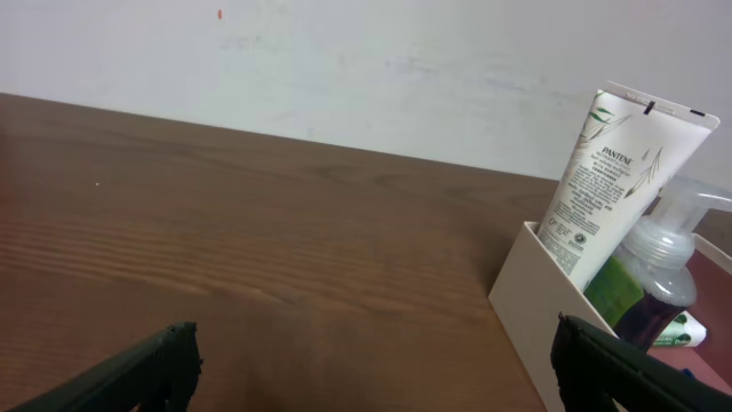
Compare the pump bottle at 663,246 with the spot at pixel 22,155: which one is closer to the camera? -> The closer one is the pump bottle at 663,246.
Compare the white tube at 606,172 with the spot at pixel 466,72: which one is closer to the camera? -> The closer one is the white tube at 606,172.
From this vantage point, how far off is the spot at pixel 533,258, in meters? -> Looks like 0.295 m.
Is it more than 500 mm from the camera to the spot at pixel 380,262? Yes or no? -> no
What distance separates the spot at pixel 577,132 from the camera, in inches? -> The camera is 23.7 in from the spot at pixel 577,132.
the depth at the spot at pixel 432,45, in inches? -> That's 21.0 in.
